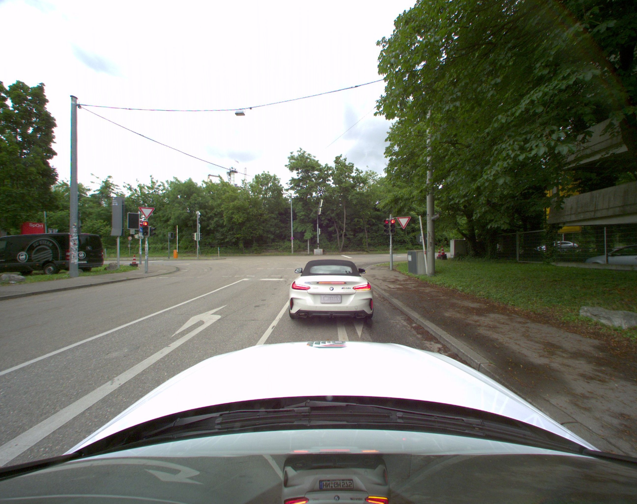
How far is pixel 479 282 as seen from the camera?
8595 mm

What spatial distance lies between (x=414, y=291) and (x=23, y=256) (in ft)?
66.1

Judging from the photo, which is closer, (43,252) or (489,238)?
(43,252)

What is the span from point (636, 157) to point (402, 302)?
248 inches

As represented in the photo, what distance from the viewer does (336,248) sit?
4133cm

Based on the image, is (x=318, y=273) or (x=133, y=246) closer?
(x=318, y=273)

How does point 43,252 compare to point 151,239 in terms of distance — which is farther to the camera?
point 151,239

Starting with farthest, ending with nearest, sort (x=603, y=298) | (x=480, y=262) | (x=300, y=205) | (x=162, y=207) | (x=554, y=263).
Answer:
(x=162, y=207) → (x=300, y=205) → (x=480, y=262) → (x=554, y=263) → (x=603, y=298)

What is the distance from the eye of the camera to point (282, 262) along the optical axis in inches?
934

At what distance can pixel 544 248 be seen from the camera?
12.9 meters

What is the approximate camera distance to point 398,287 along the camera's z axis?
8816 mm

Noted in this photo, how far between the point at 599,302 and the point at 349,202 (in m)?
35.3

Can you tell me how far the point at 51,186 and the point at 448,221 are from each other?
29.3 metres

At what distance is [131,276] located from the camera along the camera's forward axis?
44.1ft

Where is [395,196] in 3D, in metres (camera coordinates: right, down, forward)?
(4.89, -3.59, 16.09)

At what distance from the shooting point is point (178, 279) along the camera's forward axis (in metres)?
12.5

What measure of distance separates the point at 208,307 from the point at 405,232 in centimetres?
4057

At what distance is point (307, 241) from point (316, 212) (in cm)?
580

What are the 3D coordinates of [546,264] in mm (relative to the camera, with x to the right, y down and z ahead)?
(11621, 699, 12391)

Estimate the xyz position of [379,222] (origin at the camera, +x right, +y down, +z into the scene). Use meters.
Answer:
(10.43, -5.19, 43.97)

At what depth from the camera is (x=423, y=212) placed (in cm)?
4115

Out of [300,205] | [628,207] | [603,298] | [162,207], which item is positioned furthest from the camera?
[162,207]

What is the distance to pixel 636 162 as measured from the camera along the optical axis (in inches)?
218
